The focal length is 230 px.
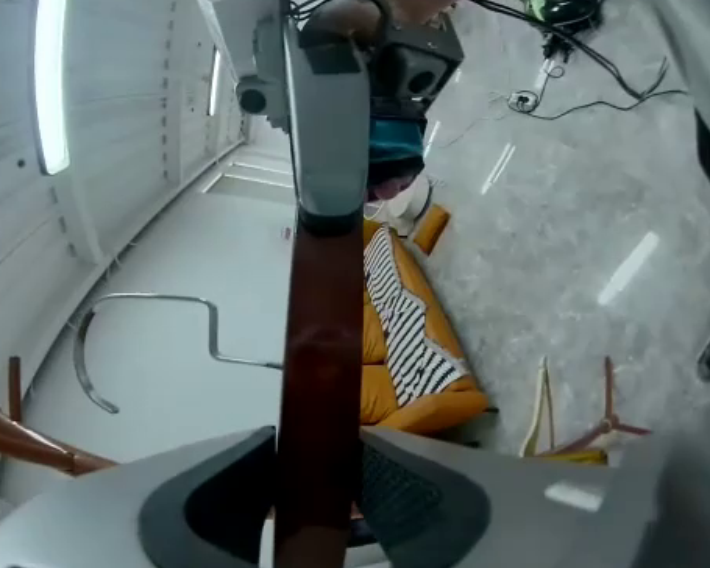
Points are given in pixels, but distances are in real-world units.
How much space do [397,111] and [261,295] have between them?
1.948 meters

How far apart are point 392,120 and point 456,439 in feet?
5.545

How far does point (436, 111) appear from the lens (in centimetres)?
211.6

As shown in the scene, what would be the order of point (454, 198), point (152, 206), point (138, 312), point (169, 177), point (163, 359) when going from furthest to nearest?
1. point (169, 177)
2. point (152, 206)
3. point (454, 198)
4. point (138, 312)
5. point (163, 359)

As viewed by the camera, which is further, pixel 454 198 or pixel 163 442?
pixel 454 198

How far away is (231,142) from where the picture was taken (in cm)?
480.9

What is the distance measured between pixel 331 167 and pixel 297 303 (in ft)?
0.167

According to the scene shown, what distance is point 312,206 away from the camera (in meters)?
0.079

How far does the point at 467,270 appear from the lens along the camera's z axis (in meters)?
1.591

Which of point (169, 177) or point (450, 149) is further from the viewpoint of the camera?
point (169, 177)

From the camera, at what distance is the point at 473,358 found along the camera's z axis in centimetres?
138.7

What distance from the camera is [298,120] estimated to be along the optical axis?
72mm

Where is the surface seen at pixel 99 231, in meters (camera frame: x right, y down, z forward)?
(-2.186, -0.552, 1.322)

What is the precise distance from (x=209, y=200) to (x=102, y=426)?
2.959m

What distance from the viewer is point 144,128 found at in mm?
1685

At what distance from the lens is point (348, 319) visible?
92 mm

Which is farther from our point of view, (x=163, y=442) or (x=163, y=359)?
(x=163, y=359)

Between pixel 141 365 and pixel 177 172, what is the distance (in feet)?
9.039

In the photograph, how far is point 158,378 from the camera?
1.040 metres

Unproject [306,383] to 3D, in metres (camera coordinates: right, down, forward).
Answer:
(-0.017, 0.037, 0.081)

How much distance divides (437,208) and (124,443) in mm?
2662

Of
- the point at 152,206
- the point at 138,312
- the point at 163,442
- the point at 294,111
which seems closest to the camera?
the point at 294,111

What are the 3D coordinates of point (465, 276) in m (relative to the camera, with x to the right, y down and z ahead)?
(0.755, -0.057, 1.596)
